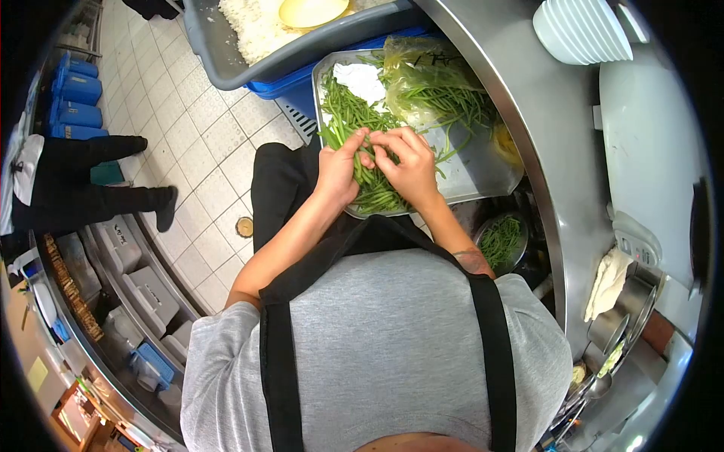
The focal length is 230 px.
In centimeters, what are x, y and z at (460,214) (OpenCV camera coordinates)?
(55.2, -10.9, 111.1)

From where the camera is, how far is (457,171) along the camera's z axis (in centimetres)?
45.5

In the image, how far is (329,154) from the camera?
0.313m

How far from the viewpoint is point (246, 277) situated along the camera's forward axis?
31.9cm

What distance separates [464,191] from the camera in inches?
18.15

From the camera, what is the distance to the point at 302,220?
311mm

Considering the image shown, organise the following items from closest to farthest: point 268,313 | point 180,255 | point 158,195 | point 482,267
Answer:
1. point 268,313
2. point 482,267
3. point 158,195
4. point 180,255

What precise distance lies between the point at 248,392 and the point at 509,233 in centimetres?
109.6

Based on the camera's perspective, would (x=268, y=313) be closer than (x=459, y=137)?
Yes

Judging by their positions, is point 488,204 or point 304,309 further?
point 488,204

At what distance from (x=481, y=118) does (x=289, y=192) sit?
1.524 ft

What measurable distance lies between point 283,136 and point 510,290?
40.97 inches

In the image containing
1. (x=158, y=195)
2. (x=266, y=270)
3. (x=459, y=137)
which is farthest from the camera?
(x=158, y=195)

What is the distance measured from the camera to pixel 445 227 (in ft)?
1.142

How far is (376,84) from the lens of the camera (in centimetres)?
38.5

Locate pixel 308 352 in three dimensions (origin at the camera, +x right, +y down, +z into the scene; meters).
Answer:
(-0.037, 0.098, 0.174)

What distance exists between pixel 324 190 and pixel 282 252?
0.342 ft

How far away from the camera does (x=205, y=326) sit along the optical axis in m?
0.237

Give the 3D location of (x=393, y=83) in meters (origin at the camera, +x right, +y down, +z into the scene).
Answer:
(0.075, -0.281, 0.358)

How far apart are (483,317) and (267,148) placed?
0.584m

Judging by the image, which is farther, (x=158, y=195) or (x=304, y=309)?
(x=158, y=195)

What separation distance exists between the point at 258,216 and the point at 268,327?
390mm

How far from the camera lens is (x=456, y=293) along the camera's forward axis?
205 millimetres
